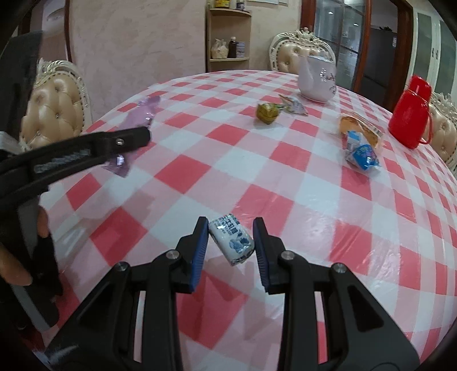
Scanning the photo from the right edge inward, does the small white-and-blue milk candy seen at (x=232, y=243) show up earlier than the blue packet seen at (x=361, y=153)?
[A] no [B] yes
A
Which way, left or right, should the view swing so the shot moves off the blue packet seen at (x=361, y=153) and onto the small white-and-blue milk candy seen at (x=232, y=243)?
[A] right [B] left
B
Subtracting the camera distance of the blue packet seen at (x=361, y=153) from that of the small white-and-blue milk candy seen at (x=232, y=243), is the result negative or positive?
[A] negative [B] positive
A
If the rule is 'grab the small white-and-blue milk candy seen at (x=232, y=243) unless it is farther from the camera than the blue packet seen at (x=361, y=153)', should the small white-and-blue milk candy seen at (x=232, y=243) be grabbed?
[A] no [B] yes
B
